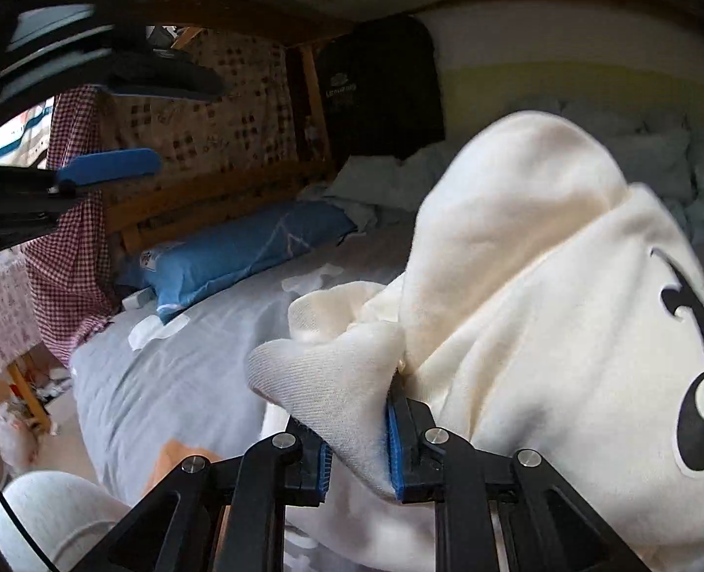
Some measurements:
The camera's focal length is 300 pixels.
Check whether point (x=394, y=194) lies at a greater depth than point (x=167, y=439). Answer: Yep
distance from point (x=183, y=170) to point (x=520, y=466) in cm? Round it. Tell me briefly. Answer: roughly 99 centimetres
What's the distance from my viewpoint to point (x=325, y=85) in cm? Round it. Tell me briefly. Answer: I'd estimate 109 centimetres.
Give an estimate of the distance between point (x=325, y=85) and point (x=255, y=194). Report lengths in cm. Round it. Tell me briefly. Answer: Around 59 centimetres, point to point.
distance point (x=394, y=194) and point (x=167, y=439)
Report lengths in cm. Round it. Tell me briefly. Answer: approx 77 centimetres
What is the depth value of point (x=390, y=465) in cm? Round it. Tell me briefly. Answer: It's roughly 8 centimetres from the lens.
